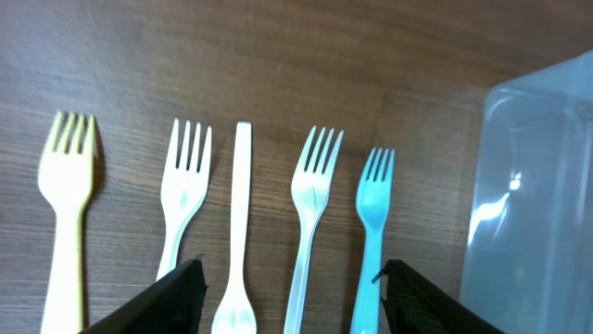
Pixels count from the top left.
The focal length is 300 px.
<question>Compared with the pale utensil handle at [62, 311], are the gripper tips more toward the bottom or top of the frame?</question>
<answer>top</answer>
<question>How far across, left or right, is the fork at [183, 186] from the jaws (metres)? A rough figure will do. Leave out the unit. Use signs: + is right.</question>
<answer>-0.07</answer>
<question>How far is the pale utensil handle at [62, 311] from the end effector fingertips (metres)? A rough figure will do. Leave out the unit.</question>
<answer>0.16</answer>
